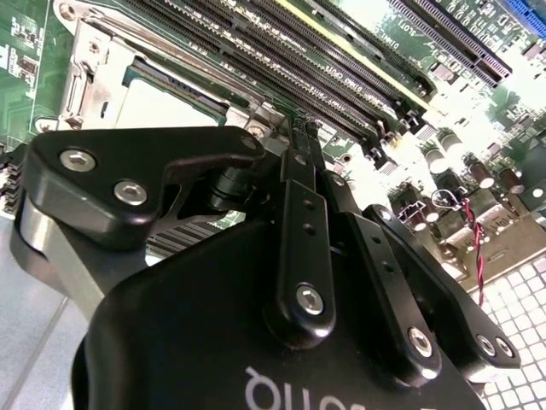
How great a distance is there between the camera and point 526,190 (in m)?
0.157

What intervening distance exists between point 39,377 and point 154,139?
129mm

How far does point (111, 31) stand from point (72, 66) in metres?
0.022

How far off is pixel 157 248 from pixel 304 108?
126 mm

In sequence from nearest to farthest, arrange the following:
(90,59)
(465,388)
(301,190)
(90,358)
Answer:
1. (90,358)
2. (465,388)
3. (301,190)
4. (90,59)

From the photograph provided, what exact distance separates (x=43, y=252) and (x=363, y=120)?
12.2cm

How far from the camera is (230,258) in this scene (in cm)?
7.8

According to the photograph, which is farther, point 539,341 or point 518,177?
point 518,177

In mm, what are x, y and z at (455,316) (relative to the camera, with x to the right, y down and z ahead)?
(52, 32, 94)

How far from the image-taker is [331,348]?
7.0 cm

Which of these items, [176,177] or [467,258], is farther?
[467,258]

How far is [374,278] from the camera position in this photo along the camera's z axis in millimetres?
85

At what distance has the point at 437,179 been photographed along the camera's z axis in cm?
16.6

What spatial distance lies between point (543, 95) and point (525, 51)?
0.024 meters

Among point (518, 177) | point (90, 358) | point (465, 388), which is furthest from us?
point (518, 177)

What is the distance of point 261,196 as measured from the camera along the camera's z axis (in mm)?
114

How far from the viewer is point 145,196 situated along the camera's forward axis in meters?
0.076

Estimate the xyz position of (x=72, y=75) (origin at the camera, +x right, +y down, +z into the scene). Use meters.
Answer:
(-0.078, -0.050, 0.132)

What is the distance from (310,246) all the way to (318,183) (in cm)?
4.8

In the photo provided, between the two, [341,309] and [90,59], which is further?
[90,59]

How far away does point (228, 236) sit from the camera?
0.084 meters

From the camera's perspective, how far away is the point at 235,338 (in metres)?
0.062

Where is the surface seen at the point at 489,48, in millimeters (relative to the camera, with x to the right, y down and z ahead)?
(77, -55, 119)
